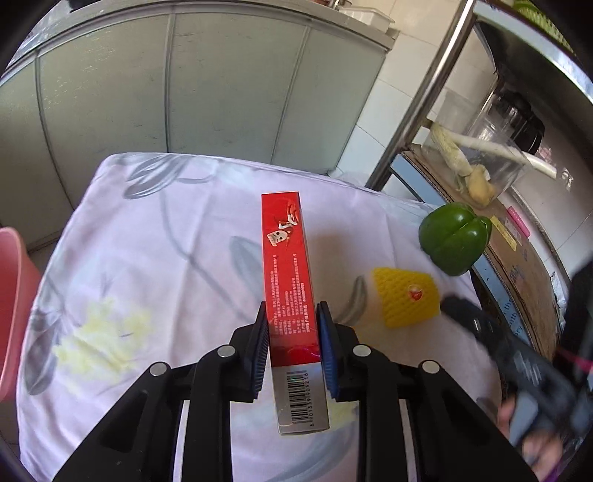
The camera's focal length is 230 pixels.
To pick up the red box at pixel (291,274), how wide is it across (cm)? A rough figure will do.
Answer: 2 centimetres.
the pepper at pixel (454,237) vs the tablecloth at pixel (156,237), which is further away
Answer: The pepper.
Can you tell how far the red box at pixel (291,274) is from the camera (cm)? A rough figure will do.
Answer: 11 centimetres.
I need the actual distance from the pepper at pixel (454,237) to the tablecloth at pixel (156,237), not the on-screen one. Give it in cm. A rough figure will do.
Answer: 31 centimetres.
